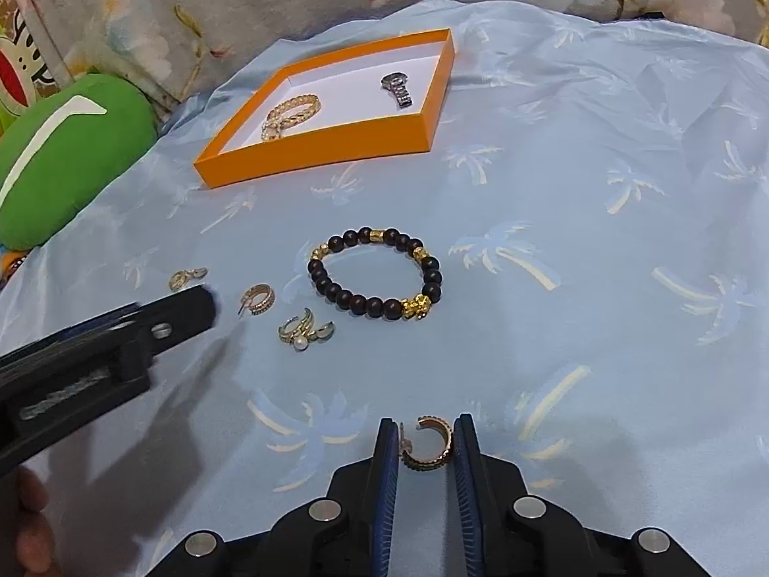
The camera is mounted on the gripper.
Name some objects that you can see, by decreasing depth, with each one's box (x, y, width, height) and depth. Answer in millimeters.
gold bracelet: [261, 94, 60, 48], 343 mm
orange box: [194, 29, 261, 159], 320 mm
black bead bracelet: [307, 227, 135, 94], 166 mm

